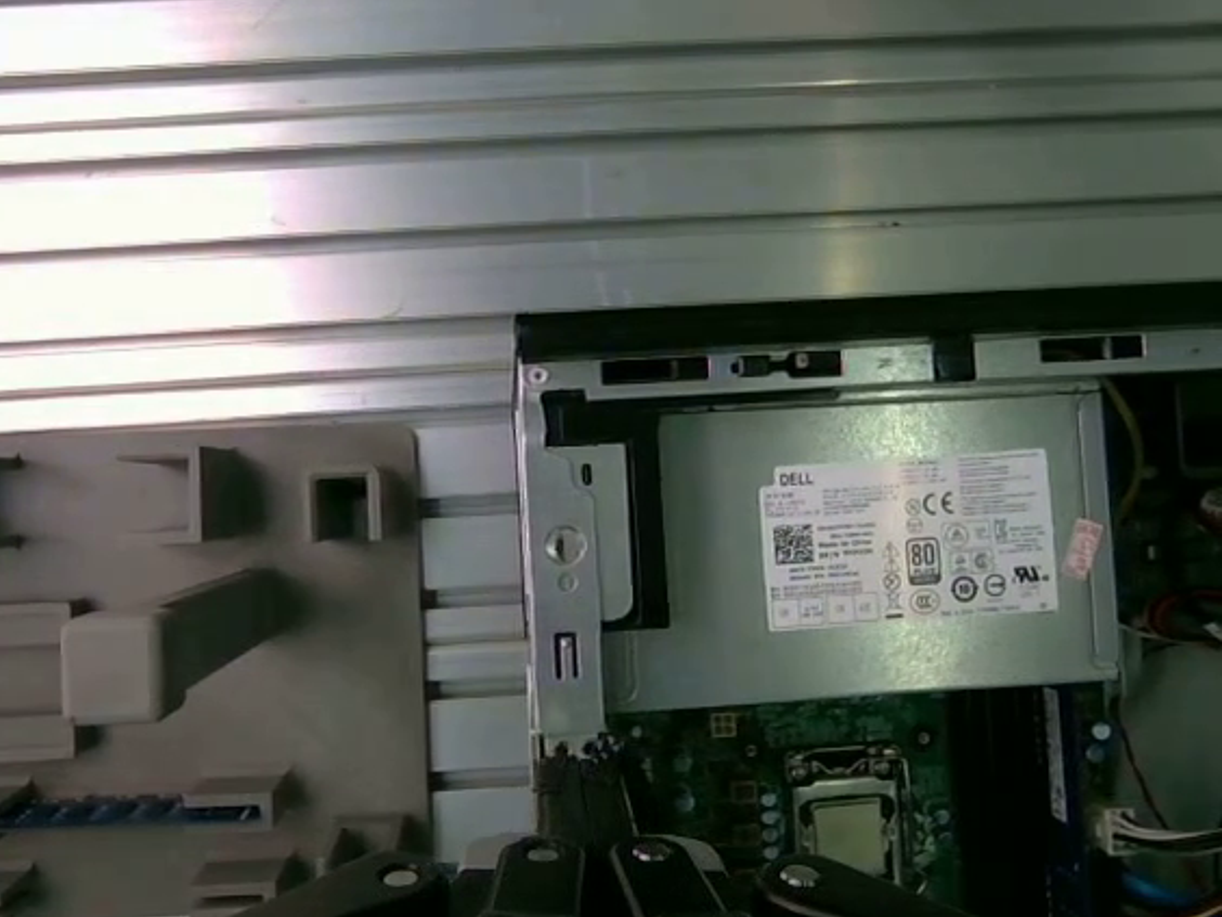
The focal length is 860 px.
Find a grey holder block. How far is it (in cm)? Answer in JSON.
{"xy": [131, 662], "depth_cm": 22.9}
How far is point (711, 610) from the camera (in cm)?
22.0
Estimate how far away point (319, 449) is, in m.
0.372
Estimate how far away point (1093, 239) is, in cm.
38.8
